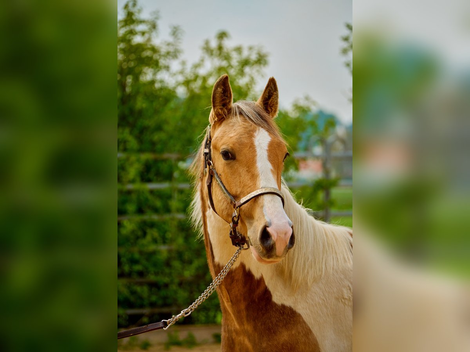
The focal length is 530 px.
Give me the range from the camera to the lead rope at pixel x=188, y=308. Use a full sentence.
From where the picture was taken, the lead rope at pixel x=188, y=308 is about 6.0ft away.
